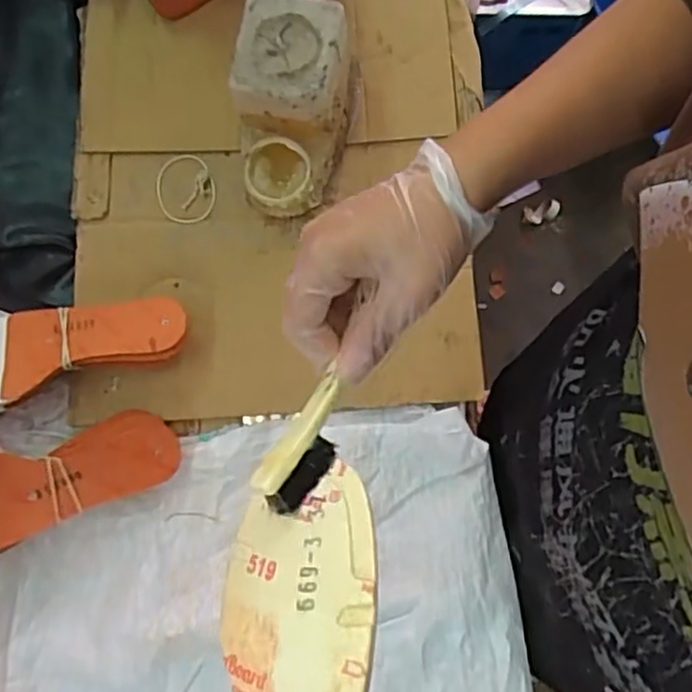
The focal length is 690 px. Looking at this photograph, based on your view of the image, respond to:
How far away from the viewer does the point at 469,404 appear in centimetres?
71.7

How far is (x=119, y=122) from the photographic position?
79.5 centimetres

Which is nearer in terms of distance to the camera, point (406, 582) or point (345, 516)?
point (345, 516)

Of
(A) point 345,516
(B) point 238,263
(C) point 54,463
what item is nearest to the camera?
(A) point 345,516

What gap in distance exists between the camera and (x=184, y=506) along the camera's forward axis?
71.9cm

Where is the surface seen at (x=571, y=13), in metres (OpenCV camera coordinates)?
(0.426, -0.627, 1.219)

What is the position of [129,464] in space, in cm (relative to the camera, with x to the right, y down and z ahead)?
(-20.1, 10.7, 68.4)

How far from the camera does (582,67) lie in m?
0.352

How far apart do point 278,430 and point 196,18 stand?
51.6cm

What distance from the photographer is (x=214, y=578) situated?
0.704 meters

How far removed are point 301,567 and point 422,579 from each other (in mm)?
408

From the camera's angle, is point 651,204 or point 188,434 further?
point 188,434

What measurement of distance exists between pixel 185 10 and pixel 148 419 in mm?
487

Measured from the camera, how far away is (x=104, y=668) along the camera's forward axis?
69.9cm

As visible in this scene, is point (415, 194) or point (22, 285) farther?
point (22, 285)

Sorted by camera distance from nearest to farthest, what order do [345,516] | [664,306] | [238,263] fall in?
[664,306] < [345,516] < [238,263]

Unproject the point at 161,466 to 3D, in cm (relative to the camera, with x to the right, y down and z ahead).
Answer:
(-17.5, 11.1, 69.4)

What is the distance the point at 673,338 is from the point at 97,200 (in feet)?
2.185

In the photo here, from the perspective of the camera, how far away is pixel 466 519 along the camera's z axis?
684 mm

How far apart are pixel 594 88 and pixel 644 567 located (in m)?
0.247

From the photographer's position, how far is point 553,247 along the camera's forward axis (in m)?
1.403

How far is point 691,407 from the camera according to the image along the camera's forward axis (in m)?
0.255

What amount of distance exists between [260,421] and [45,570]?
0.788ft
